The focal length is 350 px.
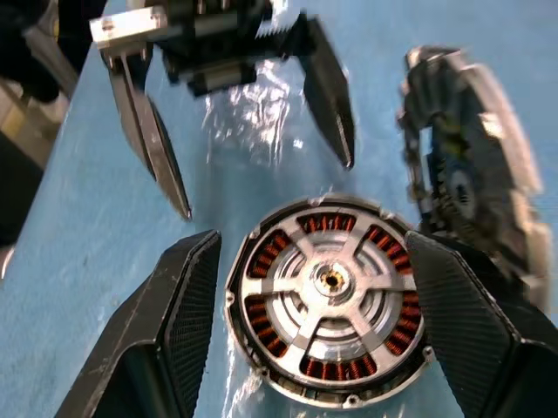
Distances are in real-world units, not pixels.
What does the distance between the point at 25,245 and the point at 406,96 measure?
22.1cm

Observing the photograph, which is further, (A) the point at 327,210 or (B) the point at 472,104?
(A) the point at 327,210

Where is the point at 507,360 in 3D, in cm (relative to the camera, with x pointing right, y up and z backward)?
(4.1, -2.6, -5.9)

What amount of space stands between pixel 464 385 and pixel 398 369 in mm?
52

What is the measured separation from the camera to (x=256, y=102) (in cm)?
25.3

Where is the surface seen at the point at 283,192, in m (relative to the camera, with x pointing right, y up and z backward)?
(0.006, 0.012, -0.208)

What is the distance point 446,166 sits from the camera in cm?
10.3

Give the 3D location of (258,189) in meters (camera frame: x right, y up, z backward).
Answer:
(-0.009, 0.013, -0.211)

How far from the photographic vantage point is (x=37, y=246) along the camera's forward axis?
0.203m

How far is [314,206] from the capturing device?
0.525ft

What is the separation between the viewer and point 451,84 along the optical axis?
0.287 ft

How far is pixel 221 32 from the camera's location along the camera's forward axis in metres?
0.159

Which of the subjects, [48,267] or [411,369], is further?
[48,267]

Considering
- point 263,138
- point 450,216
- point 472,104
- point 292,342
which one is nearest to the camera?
point 472,104

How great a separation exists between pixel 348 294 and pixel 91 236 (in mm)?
153

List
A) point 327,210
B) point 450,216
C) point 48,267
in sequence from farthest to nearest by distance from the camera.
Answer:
point 48,267 → point 327,210 → point 450,216

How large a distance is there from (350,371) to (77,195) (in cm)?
19.5

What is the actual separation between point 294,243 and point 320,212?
1.9 centimetres

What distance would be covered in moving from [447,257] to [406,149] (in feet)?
0.194

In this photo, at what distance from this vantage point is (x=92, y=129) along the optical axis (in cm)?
25.5

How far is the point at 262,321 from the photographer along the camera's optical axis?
0.451 feet

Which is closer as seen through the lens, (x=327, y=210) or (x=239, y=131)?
(x=327, y=210)

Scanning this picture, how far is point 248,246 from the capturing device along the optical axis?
0.152 meters
